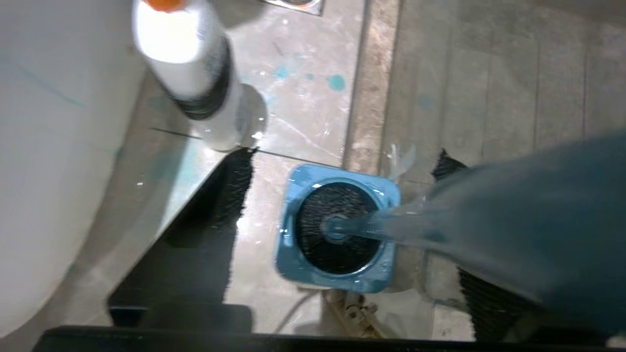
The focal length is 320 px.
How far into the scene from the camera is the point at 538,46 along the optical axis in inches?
20.69

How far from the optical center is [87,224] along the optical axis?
0.398 meters

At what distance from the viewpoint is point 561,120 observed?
0.501 meters

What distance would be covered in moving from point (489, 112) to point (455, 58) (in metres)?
0.099

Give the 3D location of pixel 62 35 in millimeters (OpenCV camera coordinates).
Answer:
(-247, -140, 307)

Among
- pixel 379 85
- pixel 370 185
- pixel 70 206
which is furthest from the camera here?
pixel 379 85

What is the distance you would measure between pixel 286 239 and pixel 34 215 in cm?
26.8

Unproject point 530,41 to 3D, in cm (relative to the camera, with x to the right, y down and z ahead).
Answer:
(35.6, -22.9, 52.6)

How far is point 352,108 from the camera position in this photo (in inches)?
18.13

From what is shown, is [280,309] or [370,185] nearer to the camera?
[370,185]

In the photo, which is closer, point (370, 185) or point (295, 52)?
point (370, 185)

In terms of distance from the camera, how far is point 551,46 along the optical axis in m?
0.529

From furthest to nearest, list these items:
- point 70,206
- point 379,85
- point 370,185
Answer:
point 379,85 → point 70,206 → point 370,185

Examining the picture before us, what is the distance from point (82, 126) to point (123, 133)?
69mm

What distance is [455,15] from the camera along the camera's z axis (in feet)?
1.689

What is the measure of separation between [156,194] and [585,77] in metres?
0.687

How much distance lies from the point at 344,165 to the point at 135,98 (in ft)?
0.987

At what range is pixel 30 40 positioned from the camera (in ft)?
0.908

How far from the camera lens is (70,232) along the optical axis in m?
0.375

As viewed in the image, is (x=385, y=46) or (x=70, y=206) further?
(x=385, y=46)

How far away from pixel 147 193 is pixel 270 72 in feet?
0.777

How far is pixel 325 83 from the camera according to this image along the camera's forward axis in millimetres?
465

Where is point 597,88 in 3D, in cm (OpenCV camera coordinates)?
(46.0, -14.8, 52.1)
